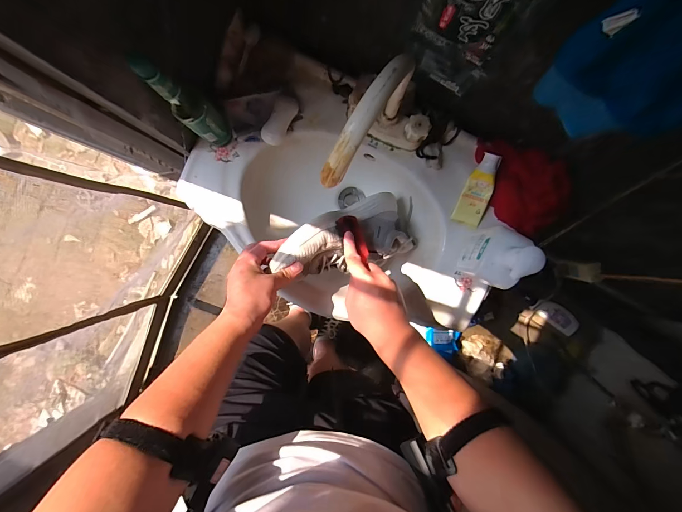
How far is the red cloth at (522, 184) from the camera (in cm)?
52.2
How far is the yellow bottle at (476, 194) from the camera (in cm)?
53.8
